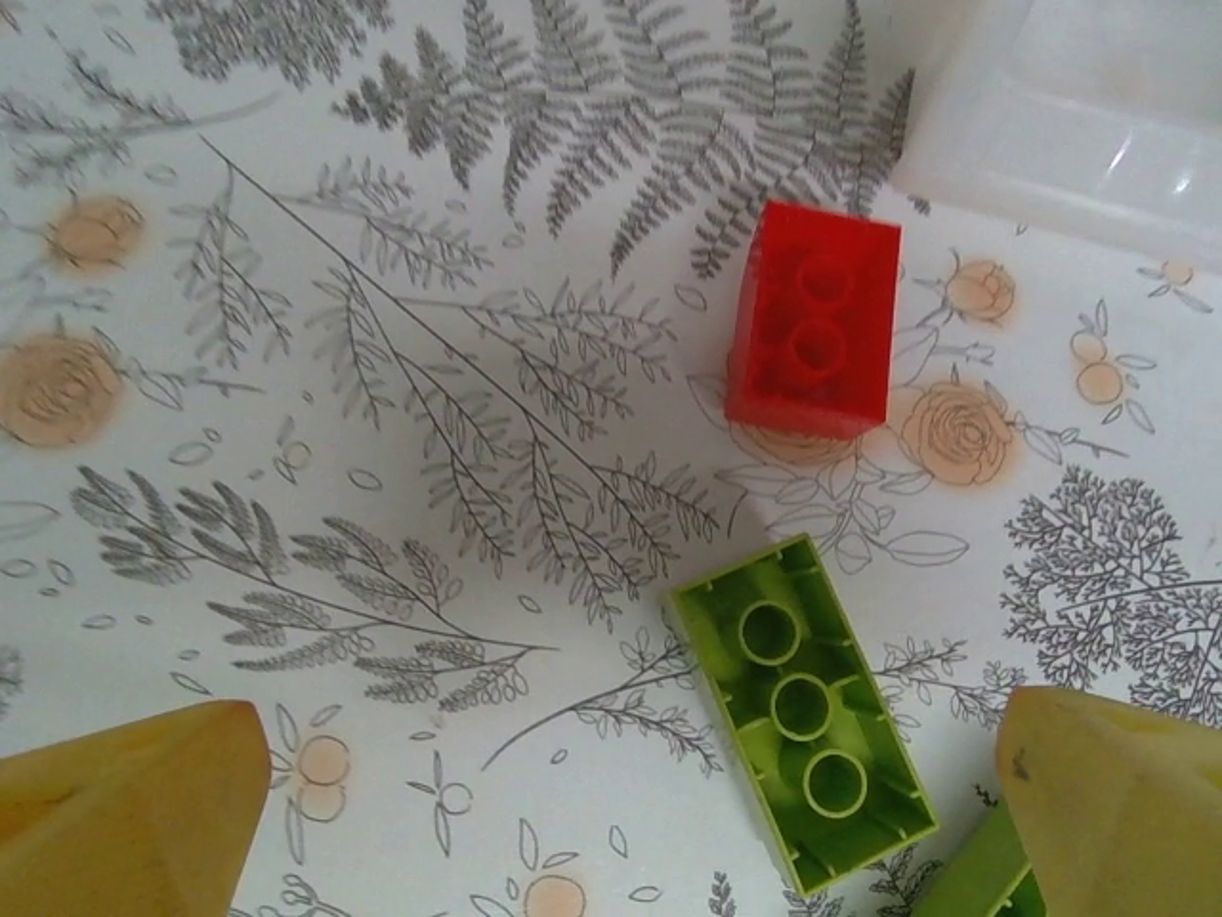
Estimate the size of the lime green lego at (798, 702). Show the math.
True size ≈ 6.3 cm
Opposite edges: (738, 566), (869, 862)
Apparent size = sqrt((869 - 738)^2 + (862 - 566)^2) = 324 px
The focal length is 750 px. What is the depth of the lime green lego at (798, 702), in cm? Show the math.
Depth = focal length * true size / apparent size = 750 * 6.3 / 324 = 14.6 cm
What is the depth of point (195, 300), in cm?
17.6
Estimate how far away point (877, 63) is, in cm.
20.5
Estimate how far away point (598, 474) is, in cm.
17.7
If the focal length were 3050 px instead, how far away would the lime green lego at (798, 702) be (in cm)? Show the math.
Depth = focal length * true size / apparent size = 3050 * 6.3 / 324 = 59.3 cm
